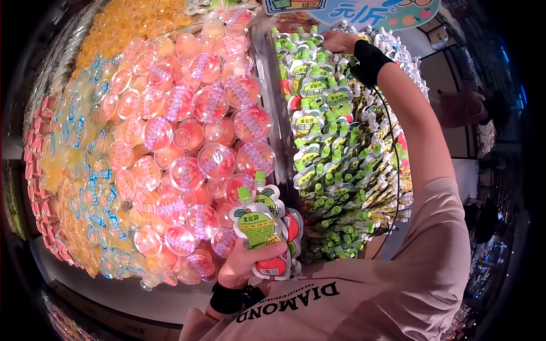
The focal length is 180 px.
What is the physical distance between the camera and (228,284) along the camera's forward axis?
0.274 metres

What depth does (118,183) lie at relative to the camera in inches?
11.82

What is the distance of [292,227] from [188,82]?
41.0 centimetres

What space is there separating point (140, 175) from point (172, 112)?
0.154 meters

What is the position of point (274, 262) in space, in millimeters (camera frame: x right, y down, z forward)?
(12, 143, 248)

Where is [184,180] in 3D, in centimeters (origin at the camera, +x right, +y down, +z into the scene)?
(-16.9, 2.0, 33.0)

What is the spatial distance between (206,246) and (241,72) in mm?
448

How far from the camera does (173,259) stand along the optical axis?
36.4 centimetres

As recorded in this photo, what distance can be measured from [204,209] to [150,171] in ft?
0.473

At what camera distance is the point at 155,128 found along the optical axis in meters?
0.297

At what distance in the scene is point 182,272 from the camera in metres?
0.374

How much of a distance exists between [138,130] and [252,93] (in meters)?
0.252

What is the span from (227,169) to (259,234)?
0.477 feet

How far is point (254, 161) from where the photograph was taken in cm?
33.5

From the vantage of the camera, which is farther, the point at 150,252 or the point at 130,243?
the point at 130,243

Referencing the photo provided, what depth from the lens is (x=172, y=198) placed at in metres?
0.329

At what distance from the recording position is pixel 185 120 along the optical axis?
37.0cm

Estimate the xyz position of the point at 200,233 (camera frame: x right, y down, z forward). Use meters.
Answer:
(-0.142, 0.133, 0.334)

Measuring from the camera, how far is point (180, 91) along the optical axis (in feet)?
0.974
